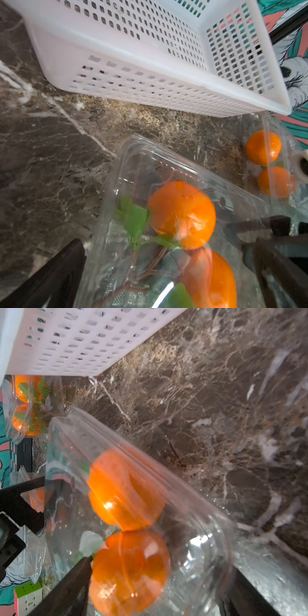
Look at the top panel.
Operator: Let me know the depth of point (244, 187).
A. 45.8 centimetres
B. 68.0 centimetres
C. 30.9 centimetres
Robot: C
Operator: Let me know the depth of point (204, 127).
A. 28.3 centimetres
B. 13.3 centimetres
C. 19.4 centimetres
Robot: A
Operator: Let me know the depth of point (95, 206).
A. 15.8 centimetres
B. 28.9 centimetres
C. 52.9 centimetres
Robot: A
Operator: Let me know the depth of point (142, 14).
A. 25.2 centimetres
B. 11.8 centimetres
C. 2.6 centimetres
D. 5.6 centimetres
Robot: A
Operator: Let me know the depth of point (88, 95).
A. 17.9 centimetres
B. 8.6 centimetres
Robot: A
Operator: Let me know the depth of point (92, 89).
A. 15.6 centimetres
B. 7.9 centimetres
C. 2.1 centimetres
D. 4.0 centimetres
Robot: A
